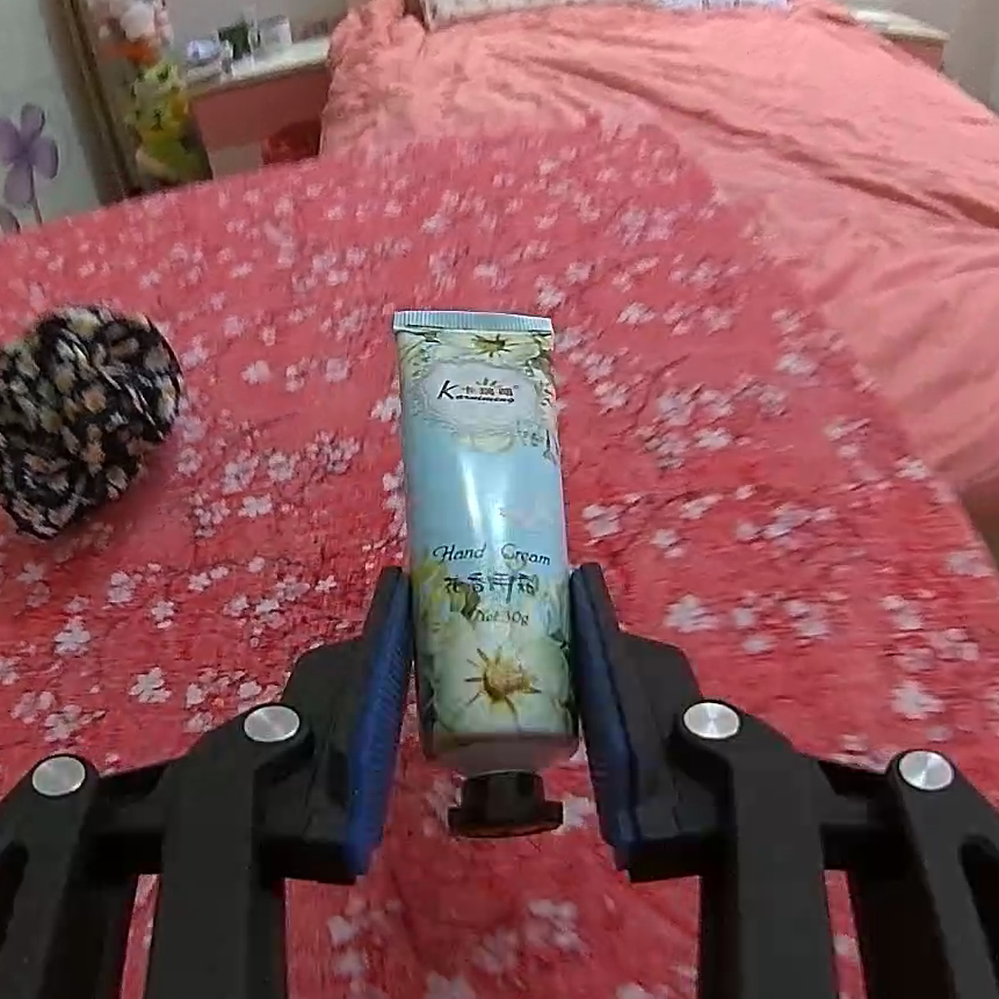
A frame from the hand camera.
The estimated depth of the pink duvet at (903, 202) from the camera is 0.87 meters.
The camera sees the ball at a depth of 0.19 meters.
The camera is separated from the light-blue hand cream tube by 0.11 meters.
